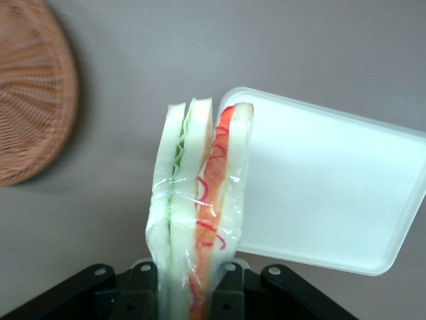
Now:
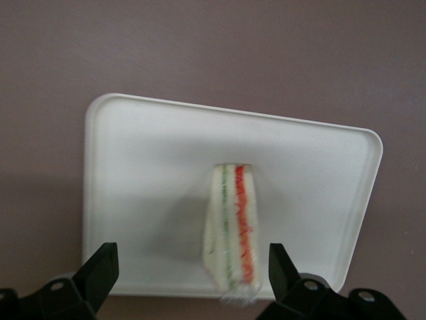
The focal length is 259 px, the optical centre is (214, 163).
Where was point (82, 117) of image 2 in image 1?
[214, 103]
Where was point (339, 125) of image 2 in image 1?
[408, 133]
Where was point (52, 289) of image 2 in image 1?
on the gripper
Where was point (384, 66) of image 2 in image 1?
out of view
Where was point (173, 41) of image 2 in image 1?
[293, 53]
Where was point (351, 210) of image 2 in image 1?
[406, 204]
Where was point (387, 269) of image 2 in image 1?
out of view
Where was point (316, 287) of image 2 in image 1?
on the gripper
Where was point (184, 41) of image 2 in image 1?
[301, 54]
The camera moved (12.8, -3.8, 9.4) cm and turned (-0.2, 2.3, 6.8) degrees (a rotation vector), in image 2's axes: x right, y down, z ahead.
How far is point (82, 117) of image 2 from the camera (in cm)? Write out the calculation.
Same point in image 1: (214, 103)
Lens distortion: small
Without the rotation = (214, 103) rotated by (0.2, -2.3, -6.8) degrees = (196, 103)
Disparity in x = 196 - 82 = 114 px
Pixels from centre = 196 - 214 = -18 px
Depth = (focal length * move right - pixels from centre * move ahead) / disparity = (259 * 12.8 - (-18) * 9.4) / 114 = (3315.2 - (-169.2)) / 114 = 3484.4 / 114 = 30.6 cm
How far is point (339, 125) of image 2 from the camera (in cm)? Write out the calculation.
Same point in image 1: (408, 133)
Lens distortion: small
Without the rotation = (408, 133) rotated by (0.2, -2.3, -6.8) degrees = (388, 111)
Disparity in x = 388 - 339 = 49 px
Pixels from centre = 388 - 214 = 174 px
Depth = (focal length * move right - pixels from centre * move ahead) / disparity = (259 * 12.8 - 174 * 9.4) / 49 = (3315.2 - 1635.6) / 49 = 1679.6 / 49 = 34.3 cm
